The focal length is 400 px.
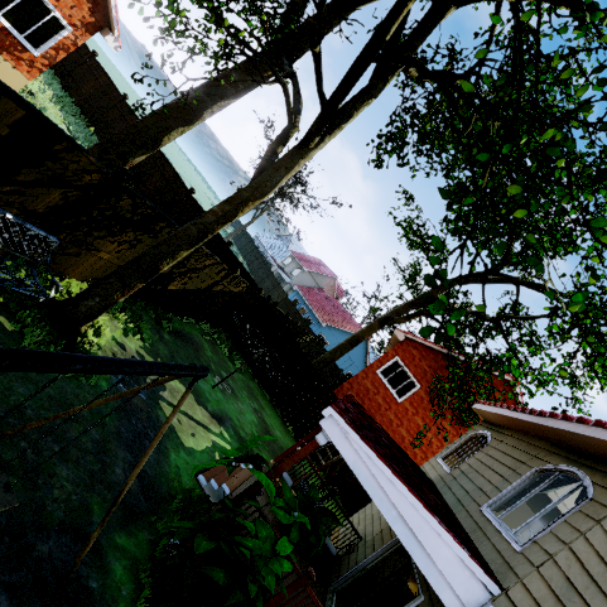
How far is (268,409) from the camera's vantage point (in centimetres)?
1581

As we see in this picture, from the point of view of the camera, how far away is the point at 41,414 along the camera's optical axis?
5509 mm

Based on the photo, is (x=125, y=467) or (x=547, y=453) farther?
(x=547, y=453)

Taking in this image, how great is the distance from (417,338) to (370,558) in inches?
536

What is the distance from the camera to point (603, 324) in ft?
34.3

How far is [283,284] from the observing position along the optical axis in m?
61.1

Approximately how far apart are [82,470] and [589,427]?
767 centimetres

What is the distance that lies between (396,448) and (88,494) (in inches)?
257

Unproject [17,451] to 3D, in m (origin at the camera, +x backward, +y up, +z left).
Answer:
(-4.81, -1.73, 3.35)

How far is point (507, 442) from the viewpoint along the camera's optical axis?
958 centimetres

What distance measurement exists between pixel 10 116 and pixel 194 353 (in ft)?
26.8

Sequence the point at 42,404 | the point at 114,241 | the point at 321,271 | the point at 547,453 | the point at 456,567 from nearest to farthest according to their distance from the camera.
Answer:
the point at 456,567 < the point at 42,404 < the point at 547,453 < the point at 114,241 < the point at 321,271

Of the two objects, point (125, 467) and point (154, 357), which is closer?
point (125, 467)

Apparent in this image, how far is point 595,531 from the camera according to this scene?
16.4 ft

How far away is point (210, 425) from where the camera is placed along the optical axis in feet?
32.9

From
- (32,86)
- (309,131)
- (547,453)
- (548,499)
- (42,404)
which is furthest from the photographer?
(32,86)

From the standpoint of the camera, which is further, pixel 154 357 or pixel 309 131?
pixel 154 357

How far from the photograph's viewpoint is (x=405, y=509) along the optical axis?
544 cm

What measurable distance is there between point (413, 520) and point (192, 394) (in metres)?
6.60

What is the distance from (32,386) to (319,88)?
6.50 metres

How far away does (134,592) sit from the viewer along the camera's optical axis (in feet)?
16.0

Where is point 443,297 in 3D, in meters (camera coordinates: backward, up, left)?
(-2.66, 0.04, -0.93)

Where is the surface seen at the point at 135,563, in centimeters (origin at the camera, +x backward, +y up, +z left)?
(-510, -329, 212)
